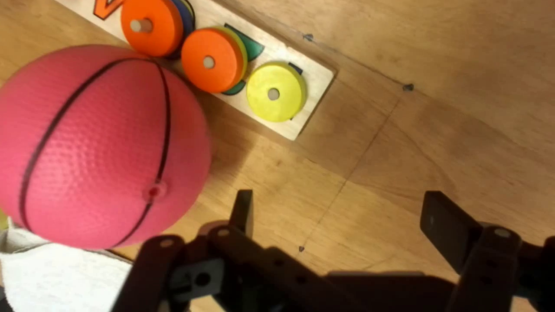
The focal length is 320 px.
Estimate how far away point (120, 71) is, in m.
0.153
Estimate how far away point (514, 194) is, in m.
0.205
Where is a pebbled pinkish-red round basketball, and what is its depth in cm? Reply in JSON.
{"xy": [103, 147], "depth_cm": 14.0}
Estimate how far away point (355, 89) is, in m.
0.202
